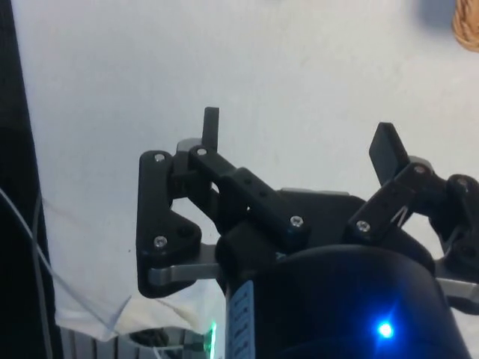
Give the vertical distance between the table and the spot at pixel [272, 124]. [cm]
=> It's 0.0 cm up.
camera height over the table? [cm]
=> The camera is at 46.9 cm.
